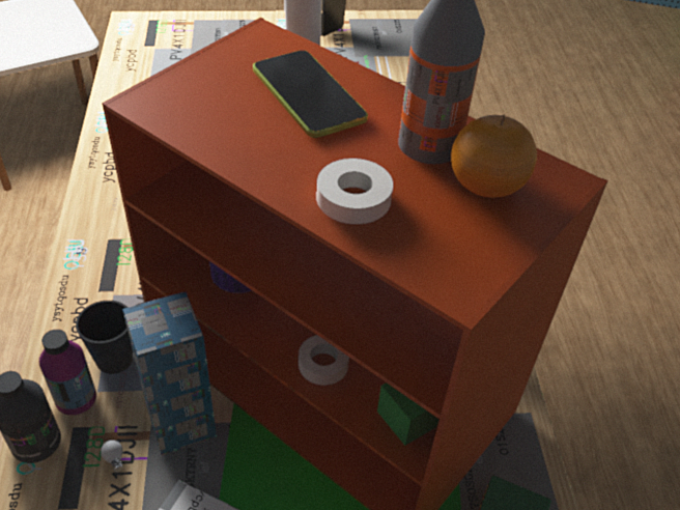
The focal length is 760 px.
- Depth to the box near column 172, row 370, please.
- I'd say 84cm.
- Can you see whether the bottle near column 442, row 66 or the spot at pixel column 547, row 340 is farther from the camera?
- The spot at pixel column 547, row 340, by depth.
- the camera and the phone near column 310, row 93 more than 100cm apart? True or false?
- false
